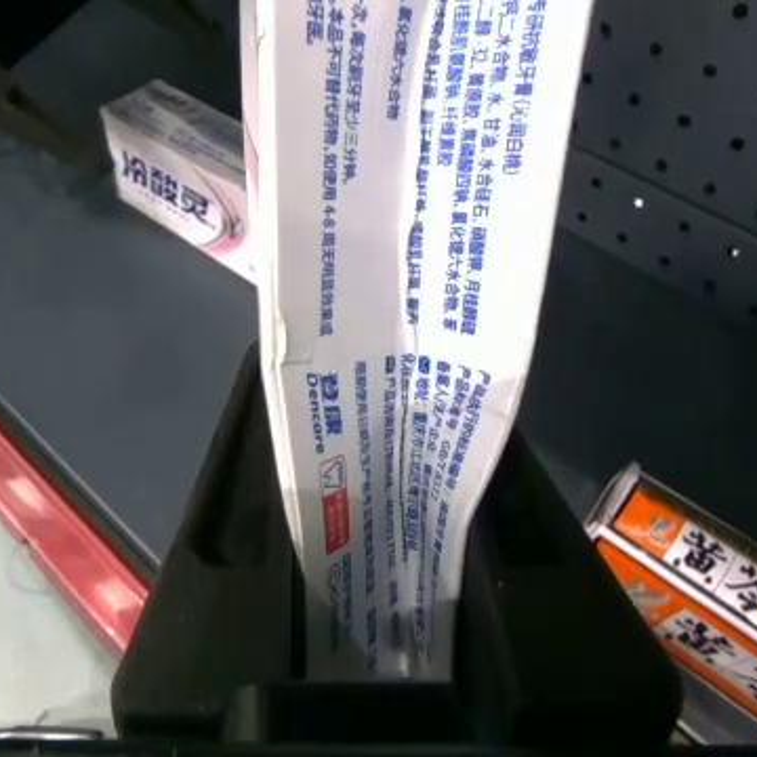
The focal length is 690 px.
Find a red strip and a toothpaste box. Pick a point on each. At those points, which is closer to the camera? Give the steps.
Red strip: at (91, 577), depth ~ 31.7 cm
Toothpaste box: at (175, 139), depth ~ 36.1 cm
Depths: 31.7 < 36.1
Closer: red strip
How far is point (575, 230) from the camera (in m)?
0.39
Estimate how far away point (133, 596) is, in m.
0.30
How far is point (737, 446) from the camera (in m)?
0.32
